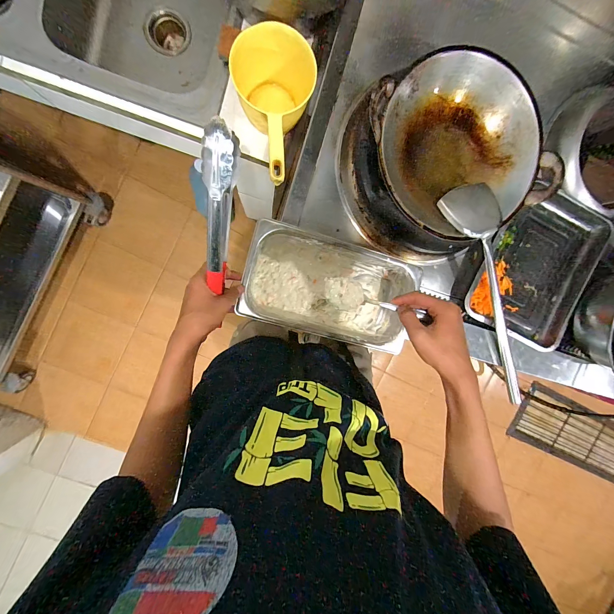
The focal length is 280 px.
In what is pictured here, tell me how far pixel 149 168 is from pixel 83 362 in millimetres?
927

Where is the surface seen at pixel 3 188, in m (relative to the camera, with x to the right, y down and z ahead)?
(-0.806, -0.315, 0.738)

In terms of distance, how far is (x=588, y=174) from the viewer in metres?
0.739

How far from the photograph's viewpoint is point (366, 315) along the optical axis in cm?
58.6

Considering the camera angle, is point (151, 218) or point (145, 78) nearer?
point (145, 78)

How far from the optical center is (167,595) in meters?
0.165

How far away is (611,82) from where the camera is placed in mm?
609

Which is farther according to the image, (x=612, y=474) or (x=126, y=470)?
(x=612, y=474)

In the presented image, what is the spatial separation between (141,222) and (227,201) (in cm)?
116.9

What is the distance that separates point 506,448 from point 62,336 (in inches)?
93.29

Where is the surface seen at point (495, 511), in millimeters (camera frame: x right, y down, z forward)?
(229, 249, 338)

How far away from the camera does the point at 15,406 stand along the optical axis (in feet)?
3.596

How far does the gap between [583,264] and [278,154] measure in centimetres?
73.8

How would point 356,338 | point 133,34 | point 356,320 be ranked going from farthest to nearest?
point 133,34 → point 356,320 → point 356,338

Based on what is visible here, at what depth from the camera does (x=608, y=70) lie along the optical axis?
0.610 m

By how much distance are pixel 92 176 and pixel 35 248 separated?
15.82 inches

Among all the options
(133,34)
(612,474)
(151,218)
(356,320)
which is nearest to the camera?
(356,320)

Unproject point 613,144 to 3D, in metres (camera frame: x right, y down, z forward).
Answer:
(0.761, -0.402, 0.689)

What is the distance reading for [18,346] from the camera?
1.032 metres

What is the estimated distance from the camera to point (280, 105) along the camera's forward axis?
591mm

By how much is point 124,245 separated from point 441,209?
1380 mm

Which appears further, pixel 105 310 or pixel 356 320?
pixel 105 310

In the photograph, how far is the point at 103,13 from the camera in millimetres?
649
